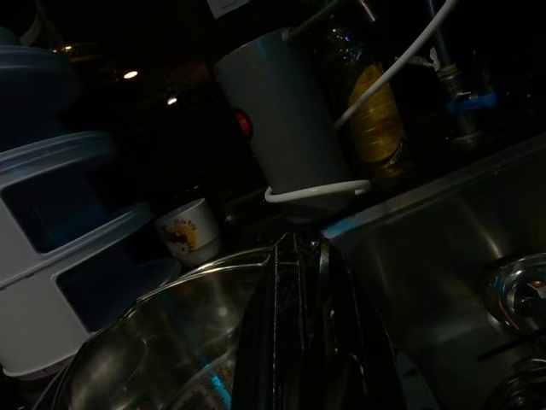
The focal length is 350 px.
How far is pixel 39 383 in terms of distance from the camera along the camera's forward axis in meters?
0.383

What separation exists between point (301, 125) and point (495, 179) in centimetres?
27.2

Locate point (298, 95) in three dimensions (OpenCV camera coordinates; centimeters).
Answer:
(2.8, -13.7, 44.2)

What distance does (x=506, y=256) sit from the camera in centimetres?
47.9

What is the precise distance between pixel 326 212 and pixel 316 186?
3.8 centimetres

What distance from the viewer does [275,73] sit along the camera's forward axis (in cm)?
43.1

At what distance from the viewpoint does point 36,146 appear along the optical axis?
356 mm

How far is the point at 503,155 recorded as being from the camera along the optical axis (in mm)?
470

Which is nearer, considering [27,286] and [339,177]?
[27,286]

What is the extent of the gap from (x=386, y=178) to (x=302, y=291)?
0.482 m

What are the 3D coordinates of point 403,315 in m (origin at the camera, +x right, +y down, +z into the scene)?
(0.163, 0.146, 0.441)

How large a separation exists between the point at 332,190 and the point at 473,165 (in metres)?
0.216

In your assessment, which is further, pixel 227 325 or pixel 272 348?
pixel 227 325

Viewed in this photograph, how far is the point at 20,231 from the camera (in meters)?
0.345

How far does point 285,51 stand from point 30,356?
17.92 inches

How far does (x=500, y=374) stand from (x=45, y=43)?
0.689m

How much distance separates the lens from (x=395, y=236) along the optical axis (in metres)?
0.462

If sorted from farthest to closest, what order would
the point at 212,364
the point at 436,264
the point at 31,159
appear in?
the point at 436,264 > the point at 31,159 > the point at 212,364

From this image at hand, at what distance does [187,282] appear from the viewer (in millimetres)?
173

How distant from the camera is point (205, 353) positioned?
17.0 cm

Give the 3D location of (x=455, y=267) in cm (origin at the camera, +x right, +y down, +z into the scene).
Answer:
(24.8, 9.1, 47.5)

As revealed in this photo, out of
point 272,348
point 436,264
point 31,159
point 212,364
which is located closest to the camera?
point 272,348

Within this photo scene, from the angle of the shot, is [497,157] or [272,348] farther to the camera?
[497,157]
